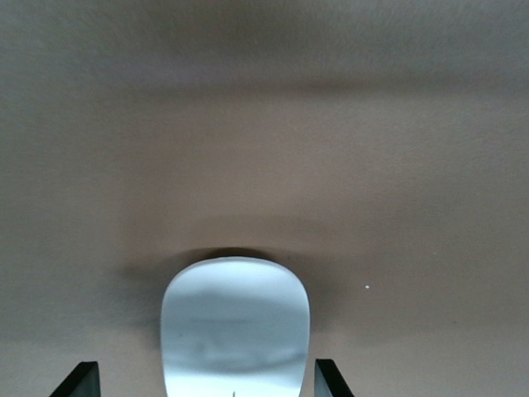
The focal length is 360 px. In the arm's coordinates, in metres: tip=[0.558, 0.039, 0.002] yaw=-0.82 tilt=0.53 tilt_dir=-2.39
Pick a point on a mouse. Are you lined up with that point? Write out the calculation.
Mouse: pixel (234, 343)
Spot straight below the gripper: (208, 366)
Error right in the picture ~ 0.011 m
Error up in the picture ~ 0.028 m
Picture right, in the arm's axes = (cos(yaw), sin(yaw)) = (cos(-0.82), sin(-0.82)) = (0.682, -0.731)
Picture up, in the arm's axes = (-sin(yaw), cos(yaw)) = (0.731, 0.682)
Move = error right * picture right + error up * picture up = 0.011 * (0.682, -0.731) + 0.028 * (0.731, 0.682) = (0.028, 0.011) m
Target = tip + move = (0.558, 0.039) + (0.028, 0.011) = (0.586, 0.050) m
Length of the move = sqrt(0.028**2 + 0.011**2) = 0.030 m
Lined up (within 0.02 m)? 0.030 >= 0.02, so no
